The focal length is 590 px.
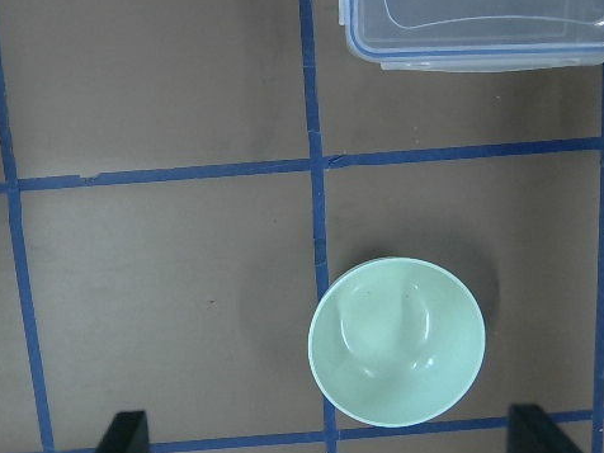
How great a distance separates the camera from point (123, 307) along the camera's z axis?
490mm

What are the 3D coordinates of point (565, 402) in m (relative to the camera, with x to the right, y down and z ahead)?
(0.231, 0.155, 0.532)

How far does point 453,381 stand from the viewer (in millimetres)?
469

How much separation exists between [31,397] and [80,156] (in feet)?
0.699

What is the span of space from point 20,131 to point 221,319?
0.221m

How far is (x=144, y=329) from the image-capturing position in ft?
1.623

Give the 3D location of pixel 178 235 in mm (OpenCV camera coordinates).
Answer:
(-101, 7, 481)

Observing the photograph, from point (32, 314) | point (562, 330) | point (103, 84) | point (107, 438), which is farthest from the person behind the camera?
point (562, 330)

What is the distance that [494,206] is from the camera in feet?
1.614

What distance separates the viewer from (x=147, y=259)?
48.3cm

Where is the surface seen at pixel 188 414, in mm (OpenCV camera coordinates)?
(-98, 163, 513)

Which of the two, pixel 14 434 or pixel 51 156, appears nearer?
pixel 51 156

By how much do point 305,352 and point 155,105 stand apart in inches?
9.43

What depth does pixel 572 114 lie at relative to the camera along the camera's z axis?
48.1 centimetres

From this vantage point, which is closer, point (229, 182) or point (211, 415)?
point (229, 182)

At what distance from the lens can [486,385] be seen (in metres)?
0.524

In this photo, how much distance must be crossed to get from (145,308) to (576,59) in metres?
0.375

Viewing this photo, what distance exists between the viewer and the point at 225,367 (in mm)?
507

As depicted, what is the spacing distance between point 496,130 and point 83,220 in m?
0.342

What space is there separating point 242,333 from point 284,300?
0.046m

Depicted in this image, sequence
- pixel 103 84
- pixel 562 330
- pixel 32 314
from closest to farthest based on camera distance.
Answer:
pixel 103 84
pixel 32 314
pixel 562 330

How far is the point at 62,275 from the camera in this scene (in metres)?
0.481

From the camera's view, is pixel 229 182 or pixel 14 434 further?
pixel 14 434
